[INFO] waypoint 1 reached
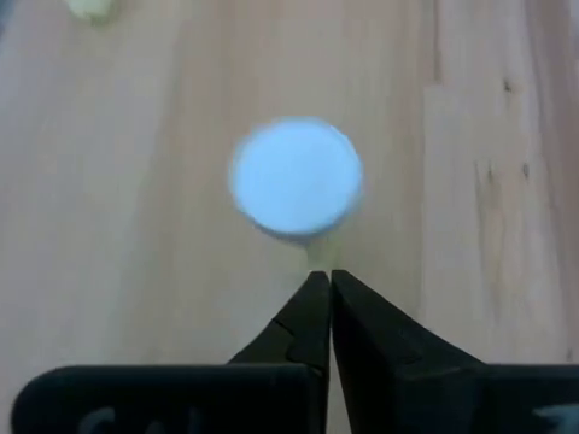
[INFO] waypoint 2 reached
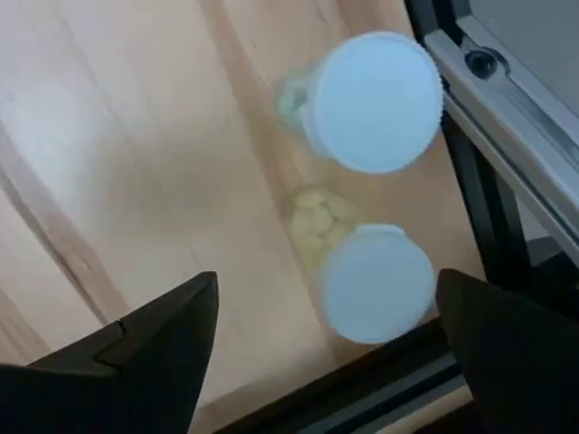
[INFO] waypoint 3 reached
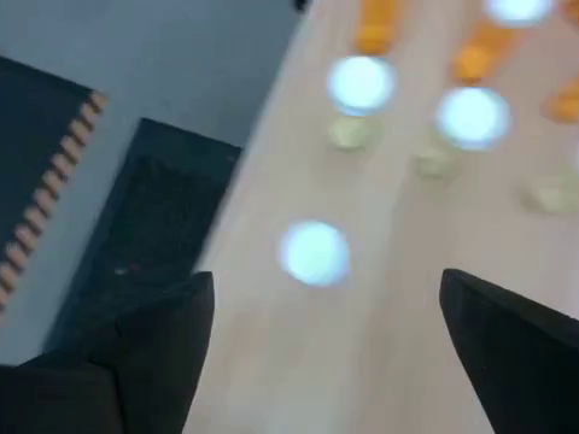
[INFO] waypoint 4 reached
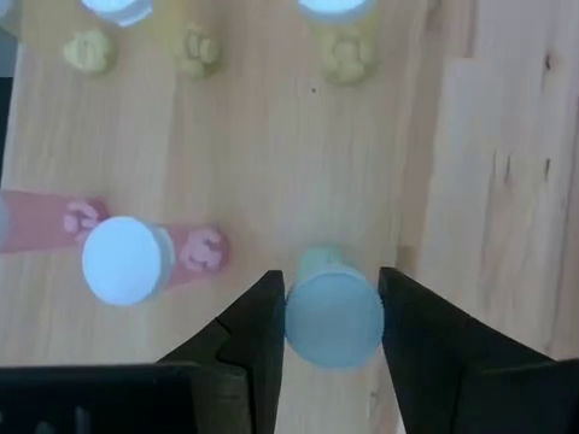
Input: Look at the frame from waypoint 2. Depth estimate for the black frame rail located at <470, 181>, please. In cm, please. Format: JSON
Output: {"value_cm": 14.7}
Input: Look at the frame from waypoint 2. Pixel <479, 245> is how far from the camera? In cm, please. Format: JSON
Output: {"value_cm": 15.8}
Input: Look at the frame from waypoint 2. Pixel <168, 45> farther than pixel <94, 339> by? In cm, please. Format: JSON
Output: {"value_cm": 5.1}
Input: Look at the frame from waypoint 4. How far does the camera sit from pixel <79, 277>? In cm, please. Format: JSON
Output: {"value_cm": 18.5}
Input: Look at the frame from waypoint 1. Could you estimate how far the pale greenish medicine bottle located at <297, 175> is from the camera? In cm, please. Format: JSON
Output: {"value_cm": 8.6}
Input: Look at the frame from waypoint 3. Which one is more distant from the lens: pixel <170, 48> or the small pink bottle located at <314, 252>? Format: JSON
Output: {"value": "pixel <170, 48>"}
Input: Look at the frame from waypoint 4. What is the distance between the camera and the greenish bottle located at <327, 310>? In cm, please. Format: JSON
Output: {"value_cm": 9.3}
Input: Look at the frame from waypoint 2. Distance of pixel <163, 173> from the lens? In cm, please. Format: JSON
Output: {"value_cm": 12.8}
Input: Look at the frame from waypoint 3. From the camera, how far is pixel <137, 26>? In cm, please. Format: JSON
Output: {"value_cm": 137.2}
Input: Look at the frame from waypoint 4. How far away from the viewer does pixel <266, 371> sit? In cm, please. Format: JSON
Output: {"value_cm": 7.7}
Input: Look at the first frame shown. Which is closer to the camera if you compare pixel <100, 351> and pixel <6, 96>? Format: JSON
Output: {"value": "pixel <100, 351>"}
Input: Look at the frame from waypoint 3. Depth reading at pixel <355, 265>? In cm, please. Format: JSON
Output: {"value_cm": 22.1}
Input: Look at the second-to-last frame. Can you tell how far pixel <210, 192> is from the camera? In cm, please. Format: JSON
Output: {"value_cm": 66.3}
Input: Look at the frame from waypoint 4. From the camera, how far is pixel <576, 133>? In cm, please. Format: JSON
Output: {"value_cm": 27.8}
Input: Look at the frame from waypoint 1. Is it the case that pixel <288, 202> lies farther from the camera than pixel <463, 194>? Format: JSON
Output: {"value": false}
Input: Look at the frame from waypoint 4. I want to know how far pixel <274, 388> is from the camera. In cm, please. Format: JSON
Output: {"value_cm": 8.9}
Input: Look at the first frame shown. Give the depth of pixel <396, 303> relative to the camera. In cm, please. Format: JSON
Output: {"value_cm": 27.0}
